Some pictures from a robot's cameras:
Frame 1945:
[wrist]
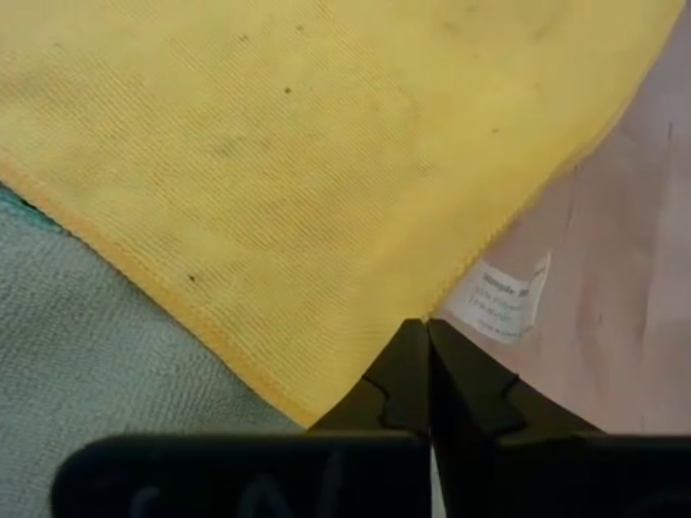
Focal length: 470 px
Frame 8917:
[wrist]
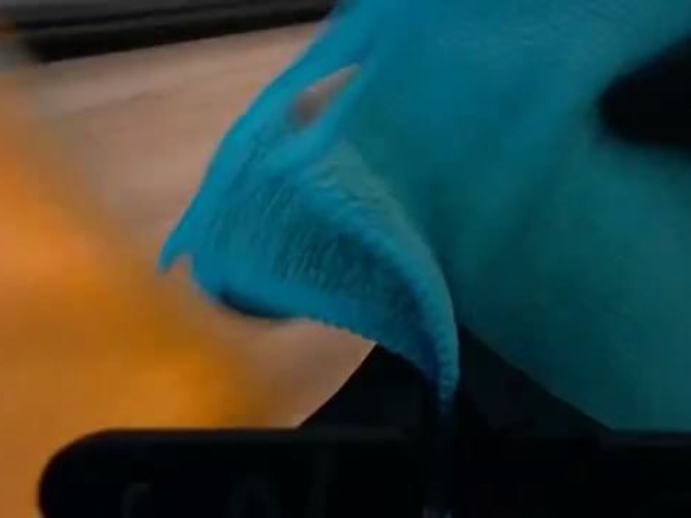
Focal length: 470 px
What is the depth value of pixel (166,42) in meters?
about 0.329 metres
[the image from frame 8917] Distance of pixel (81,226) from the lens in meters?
about 0.245 metres
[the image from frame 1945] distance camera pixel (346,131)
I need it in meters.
about 0.191 metres
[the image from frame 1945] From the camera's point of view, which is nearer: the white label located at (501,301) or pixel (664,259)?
the white label located at (501,301)
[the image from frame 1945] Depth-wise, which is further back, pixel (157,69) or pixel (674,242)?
pixel (674,242)
